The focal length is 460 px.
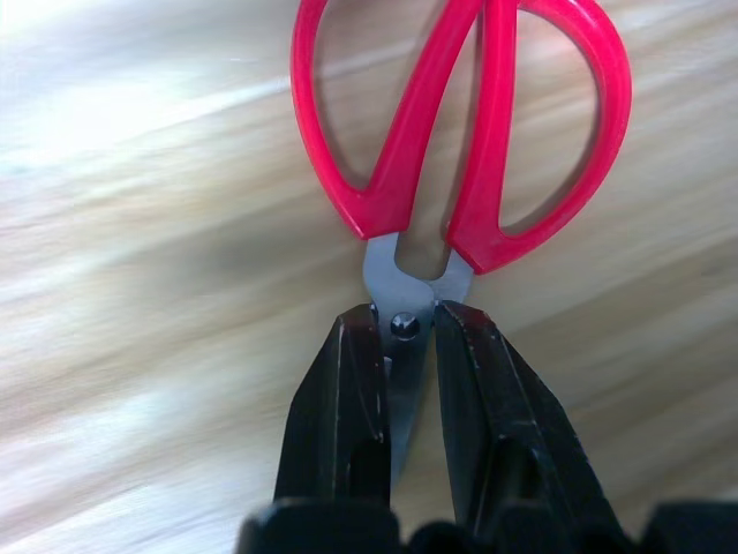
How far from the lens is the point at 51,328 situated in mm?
102

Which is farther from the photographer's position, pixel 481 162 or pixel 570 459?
pixel 481 162

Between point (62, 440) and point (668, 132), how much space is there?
6.71 inches

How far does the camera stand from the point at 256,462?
0.103 metres

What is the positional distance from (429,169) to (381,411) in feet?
0.214

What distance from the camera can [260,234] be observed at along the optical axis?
0.109 m

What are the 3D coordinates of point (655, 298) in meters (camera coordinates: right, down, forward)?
(0.074, 0.005, 0.117)

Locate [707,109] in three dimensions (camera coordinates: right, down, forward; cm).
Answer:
(9.5, -4.8, 12.6)

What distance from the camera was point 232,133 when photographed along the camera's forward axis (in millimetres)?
111

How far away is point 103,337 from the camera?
0.103 meters

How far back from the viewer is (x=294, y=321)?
108 mm

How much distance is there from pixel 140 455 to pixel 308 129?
0.274 ft

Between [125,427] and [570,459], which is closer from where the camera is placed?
[570,459]

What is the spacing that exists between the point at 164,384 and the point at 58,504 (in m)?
0.033

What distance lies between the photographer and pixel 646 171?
0.400ft

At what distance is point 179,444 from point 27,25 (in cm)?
10.6

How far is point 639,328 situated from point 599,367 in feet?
0.050

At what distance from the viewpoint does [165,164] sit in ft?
0.358

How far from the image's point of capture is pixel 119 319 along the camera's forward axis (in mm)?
104

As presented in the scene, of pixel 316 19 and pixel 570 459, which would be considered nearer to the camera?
pixel 570 459

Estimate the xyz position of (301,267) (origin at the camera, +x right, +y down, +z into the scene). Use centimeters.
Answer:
(-1.6, -0.3, 11.0)
